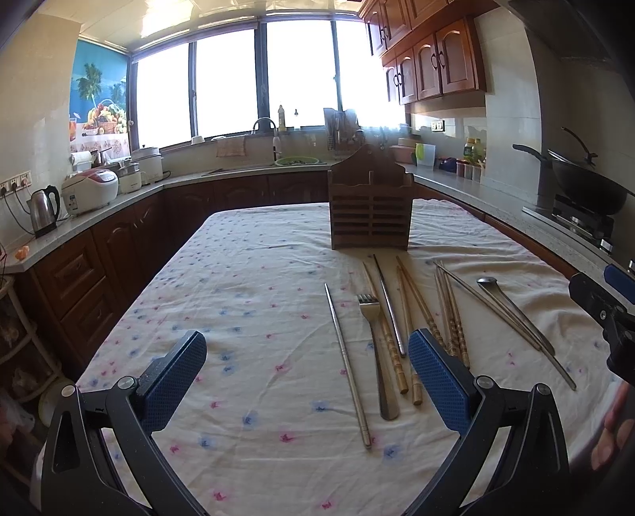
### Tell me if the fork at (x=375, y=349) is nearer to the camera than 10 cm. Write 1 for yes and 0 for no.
0

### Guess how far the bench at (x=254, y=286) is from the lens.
34.1 cm

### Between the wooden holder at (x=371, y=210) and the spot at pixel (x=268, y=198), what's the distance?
117.4 cm

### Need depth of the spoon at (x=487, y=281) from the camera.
29.9 cm

